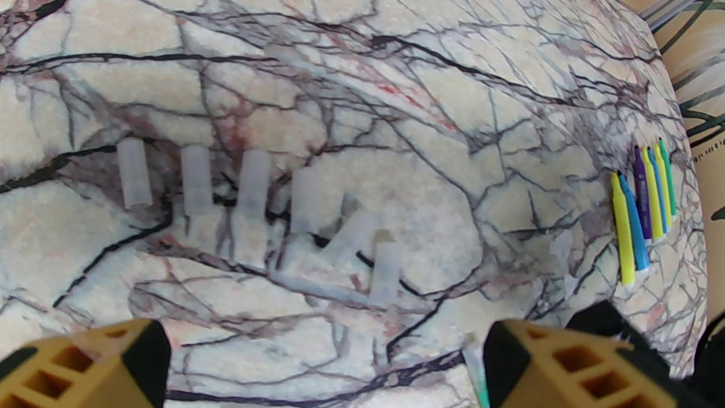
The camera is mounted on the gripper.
The gripper should line up with the blue pen at <637, 234>; which way should it move sideways?
right

Which lateral direction should the end effector move to line up with the yellow pen at <618, 199>?
right

